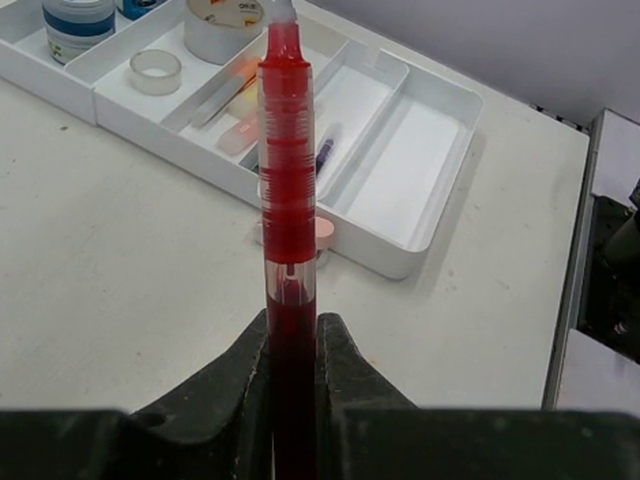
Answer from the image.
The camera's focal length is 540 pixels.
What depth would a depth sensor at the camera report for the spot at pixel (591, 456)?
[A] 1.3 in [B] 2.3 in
[A] 1.3 in
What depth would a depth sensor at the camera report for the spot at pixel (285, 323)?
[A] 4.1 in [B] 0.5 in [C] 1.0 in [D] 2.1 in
[A] 4.1 in
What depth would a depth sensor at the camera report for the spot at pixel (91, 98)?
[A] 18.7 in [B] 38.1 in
[A] 18.7 in
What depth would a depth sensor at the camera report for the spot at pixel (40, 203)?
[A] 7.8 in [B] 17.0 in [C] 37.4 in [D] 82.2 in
[B] 17.0 in
